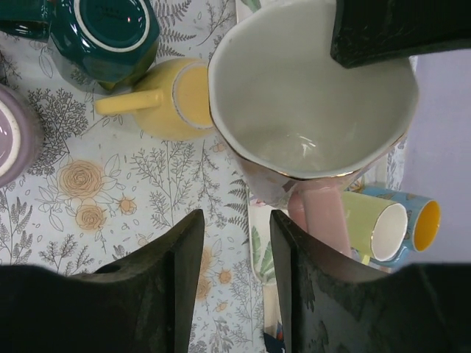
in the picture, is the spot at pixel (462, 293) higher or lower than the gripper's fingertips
lower
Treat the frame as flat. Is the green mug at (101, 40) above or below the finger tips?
above
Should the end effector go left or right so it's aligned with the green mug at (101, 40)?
left
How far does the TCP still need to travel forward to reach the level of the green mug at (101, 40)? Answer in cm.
roughly 10.9 centimeters
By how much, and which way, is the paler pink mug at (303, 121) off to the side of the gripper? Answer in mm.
right: 41 millimeters
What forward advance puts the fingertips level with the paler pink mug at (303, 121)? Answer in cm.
roughly 5.5 centimeters
